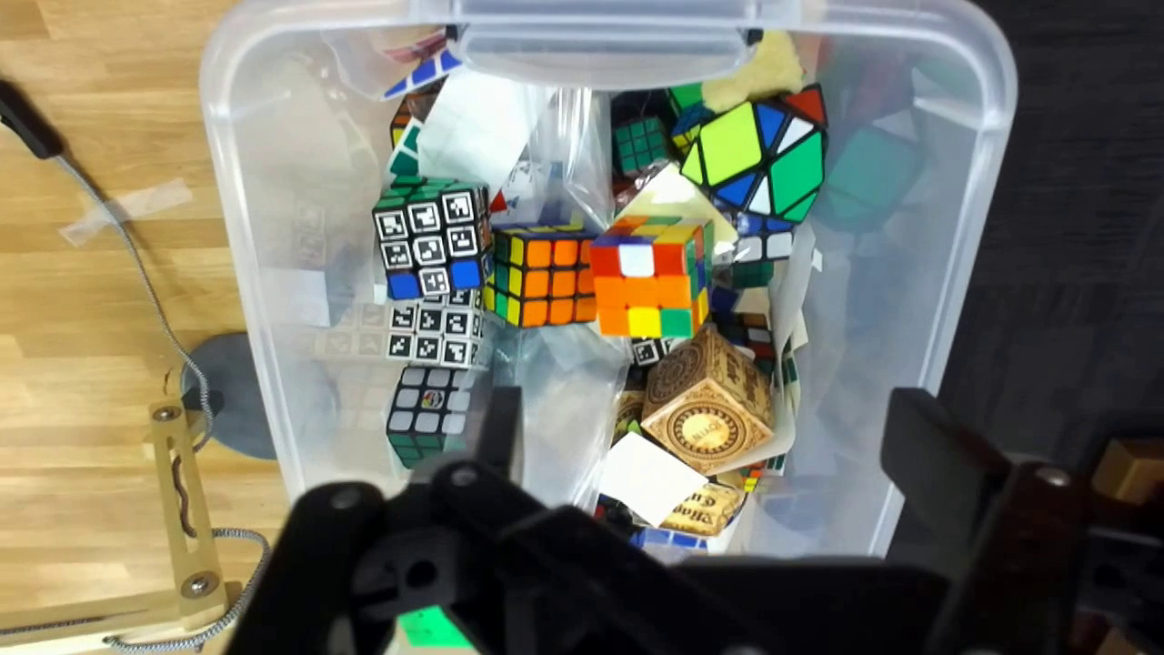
the brown cube located at <709, 417> distance from lens:
16 inches
width across the brown cube located at <709, 417>:
3 inches
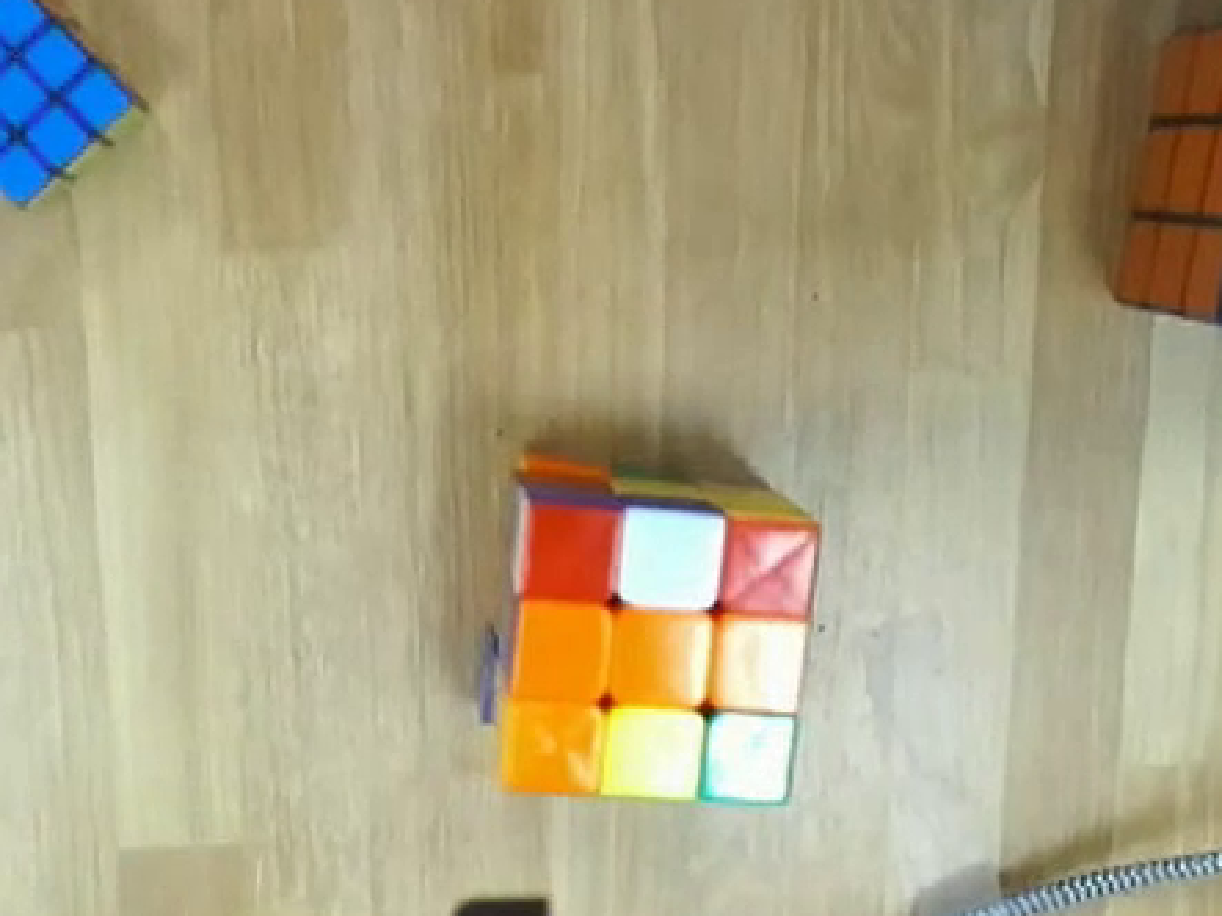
the multicoloured cube located at <666, 572> distance from lens:
14 inches
width across the multicoloured cube located at <666, 572>:
2 inches
